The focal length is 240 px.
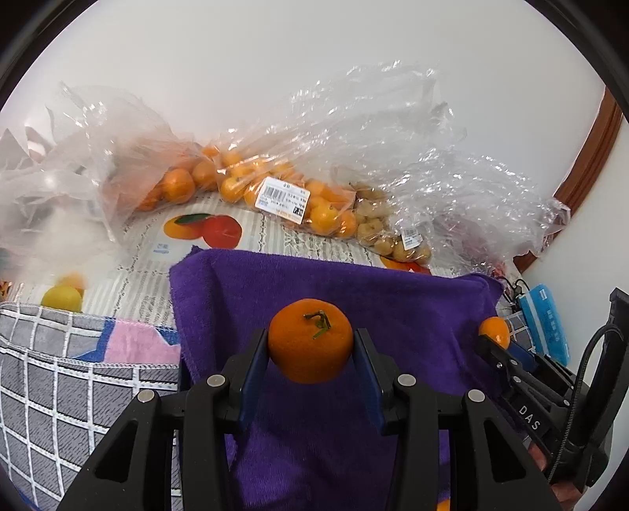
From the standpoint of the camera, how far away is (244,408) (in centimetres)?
6.8

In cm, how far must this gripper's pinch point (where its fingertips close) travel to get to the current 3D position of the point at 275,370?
5.3

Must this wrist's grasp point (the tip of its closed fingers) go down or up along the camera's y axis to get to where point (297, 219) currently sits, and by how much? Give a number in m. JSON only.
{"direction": "up", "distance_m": 0.092}

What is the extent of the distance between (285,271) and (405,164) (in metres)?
0.201

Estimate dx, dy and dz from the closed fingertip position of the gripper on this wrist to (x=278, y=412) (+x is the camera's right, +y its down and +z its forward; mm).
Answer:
(-21, 59, 14)

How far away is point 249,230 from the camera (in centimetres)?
24.6

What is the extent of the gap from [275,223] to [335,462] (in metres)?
0.237

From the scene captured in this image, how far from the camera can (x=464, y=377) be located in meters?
0.198

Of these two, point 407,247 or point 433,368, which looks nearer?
point 433,368

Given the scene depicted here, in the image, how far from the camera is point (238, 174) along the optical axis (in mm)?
251

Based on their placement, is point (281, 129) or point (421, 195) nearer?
point (281, 129)

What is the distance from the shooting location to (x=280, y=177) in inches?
9.89

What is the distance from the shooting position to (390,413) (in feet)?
0.213

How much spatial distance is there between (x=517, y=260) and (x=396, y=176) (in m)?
0.533

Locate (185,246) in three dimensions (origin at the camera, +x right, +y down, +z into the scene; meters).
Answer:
(-0.118, -0.026, 0.207)

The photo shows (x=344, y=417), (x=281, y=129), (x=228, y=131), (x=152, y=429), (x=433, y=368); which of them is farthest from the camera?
(x=228, y=131)

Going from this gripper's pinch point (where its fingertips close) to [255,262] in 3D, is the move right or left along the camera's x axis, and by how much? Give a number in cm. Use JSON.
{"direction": "left", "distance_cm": 4.1}

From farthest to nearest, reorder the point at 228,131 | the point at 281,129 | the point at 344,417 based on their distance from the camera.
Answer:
the point at 228,131
the point at 281,129
the point at 344,417

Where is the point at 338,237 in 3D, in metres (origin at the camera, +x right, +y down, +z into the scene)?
(0.033, -0.041, 0.274)

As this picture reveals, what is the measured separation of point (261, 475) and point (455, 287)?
0.861ft

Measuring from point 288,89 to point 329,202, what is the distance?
151mm

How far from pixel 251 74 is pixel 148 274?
250 millimetres

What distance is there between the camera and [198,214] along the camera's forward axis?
0.237m

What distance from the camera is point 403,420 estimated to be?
0.061m

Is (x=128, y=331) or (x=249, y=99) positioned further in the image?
(x=249, y=99)

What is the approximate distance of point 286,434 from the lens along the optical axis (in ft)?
0.445

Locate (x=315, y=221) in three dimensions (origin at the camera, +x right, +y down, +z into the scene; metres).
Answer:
(0.005, -0.056, 0.254)
